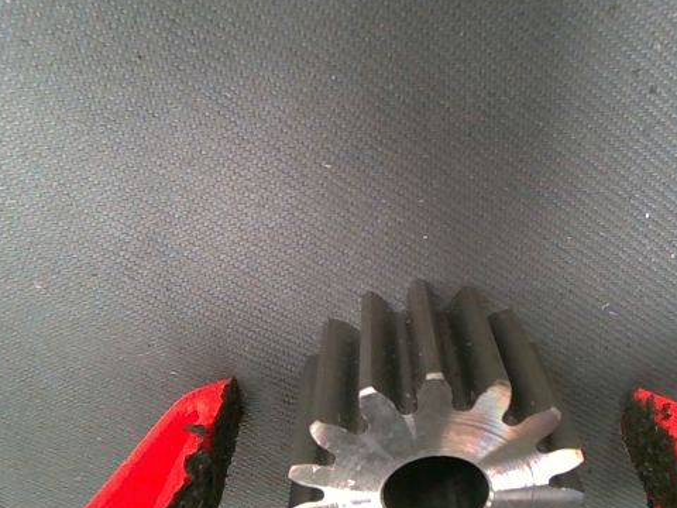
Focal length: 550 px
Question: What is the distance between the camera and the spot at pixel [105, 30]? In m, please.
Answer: 0.076 metres

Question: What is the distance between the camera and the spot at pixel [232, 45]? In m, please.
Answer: 0.076 metres

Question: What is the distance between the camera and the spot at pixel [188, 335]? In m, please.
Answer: 0.096 metres

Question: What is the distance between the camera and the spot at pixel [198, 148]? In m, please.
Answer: 0.082 metres

